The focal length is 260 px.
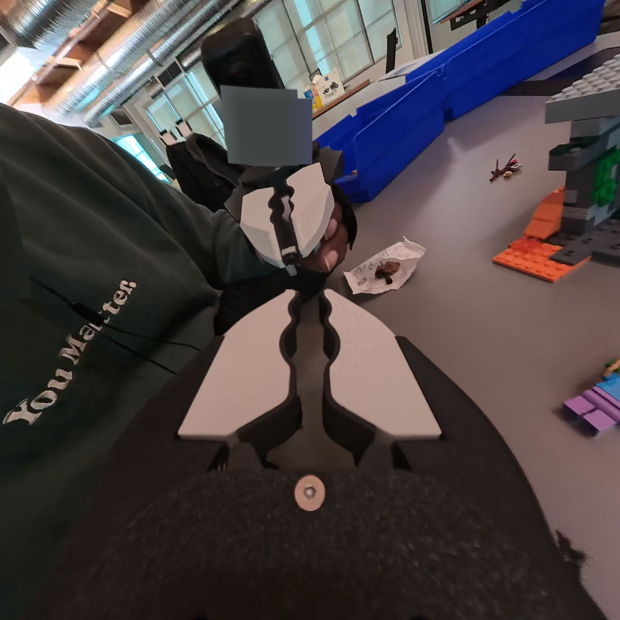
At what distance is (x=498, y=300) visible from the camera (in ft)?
0.639

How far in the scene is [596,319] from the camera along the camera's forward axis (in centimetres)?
15.5

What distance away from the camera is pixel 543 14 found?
45.4 centimetres

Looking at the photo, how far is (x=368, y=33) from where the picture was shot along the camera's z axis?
16.315 ft

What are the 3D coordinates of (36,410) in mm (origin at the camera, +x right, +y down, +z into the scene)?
(-173, 64, 164)

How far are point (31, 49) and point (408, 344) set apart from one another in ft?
15.660

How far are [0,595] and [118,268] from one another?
0.695 ft

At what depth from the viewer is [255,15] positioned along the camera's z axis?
4780 mm

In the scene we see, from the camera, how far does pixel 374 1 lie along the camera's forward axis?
4.746m

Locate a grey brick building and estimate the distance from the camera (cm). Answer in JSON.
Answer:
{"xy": [587, 168], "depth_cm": 17.0}

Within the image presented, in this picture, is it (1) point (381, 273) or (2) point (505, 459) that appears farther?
(1) point (381, 273)

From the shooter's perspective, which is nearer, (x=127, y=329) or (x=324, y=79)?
(x=127, y=329)

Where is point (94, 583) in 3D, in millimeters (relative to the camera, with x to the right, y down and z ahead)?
(-32, 41, 39)

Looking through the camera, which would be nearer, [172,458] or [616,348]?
[172,458]

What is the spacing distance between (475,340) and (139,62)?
6.518m

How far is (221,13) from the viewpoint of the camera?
14.018 ft

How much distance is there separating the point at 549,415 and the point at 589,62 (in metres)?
0.649

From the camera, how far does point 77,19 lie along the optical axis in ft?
8.931
